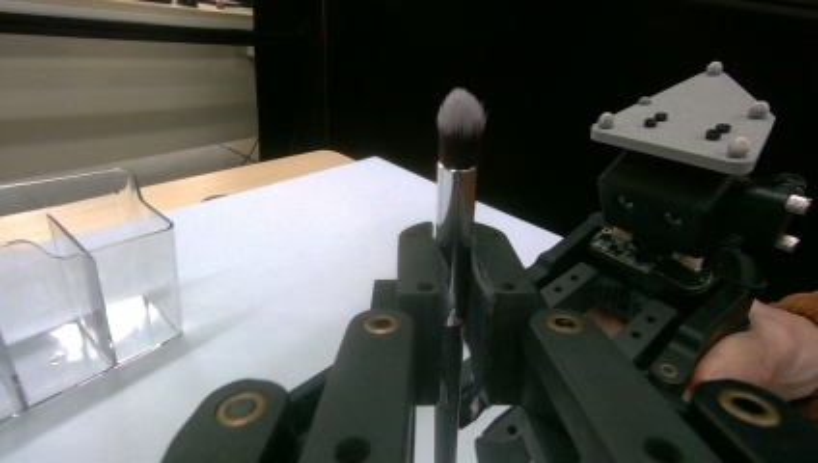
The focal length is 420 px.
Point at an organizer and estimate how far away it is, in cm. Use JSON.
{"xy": [89, 280], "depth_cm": 21.4}
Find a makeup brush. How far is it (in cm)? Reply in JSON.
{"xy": [456, 217], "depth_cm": 8.9}
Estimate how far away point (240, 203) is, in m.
0.45
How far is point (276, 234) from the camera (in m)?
0.41
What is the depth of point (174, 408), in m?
0.24
